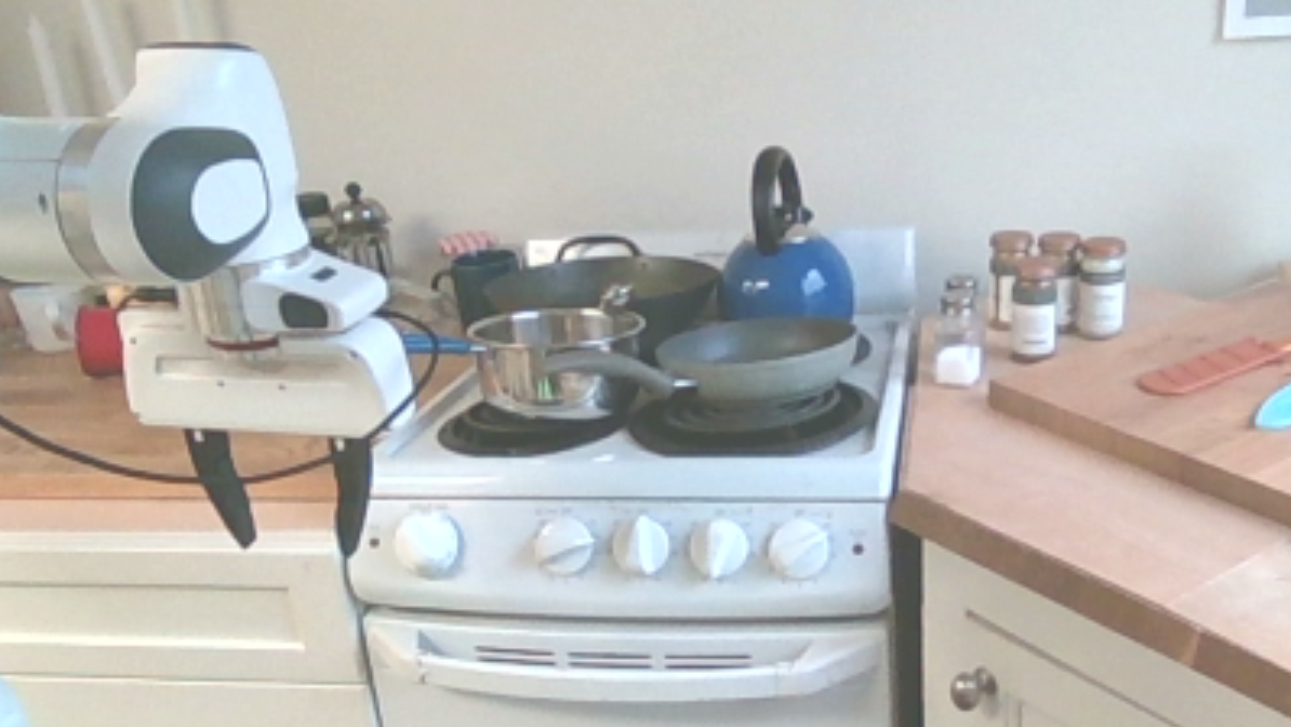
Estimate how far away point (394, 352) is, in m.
0.845
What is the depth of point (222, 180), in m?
0.721
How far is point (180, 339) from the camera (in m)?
0.851
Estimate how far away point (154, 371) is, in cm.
86.8
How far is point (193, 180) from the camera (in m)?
0.697
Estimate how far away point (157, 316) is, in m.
0.859
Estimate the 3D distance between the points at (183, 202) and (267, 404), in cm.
19.3
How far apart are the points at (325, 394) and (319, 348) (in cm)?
3.6
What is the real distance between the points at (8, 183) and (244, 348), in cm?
17.4
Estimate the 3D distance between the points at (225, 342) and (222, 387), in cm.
4.3
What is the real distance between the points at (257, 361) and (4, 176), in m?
0.195
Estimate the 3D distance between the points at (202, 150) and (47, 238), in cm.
9.6
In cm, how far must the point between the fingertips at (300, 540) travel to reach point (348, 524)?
5.6
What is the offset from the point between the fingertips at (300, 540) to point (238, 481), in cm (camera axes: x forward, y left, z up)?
-1.0, 4.1, 4.3
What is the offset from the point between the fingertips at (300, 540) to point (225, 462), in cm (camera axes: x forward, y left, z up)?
-2.6, 4.4, 5.7
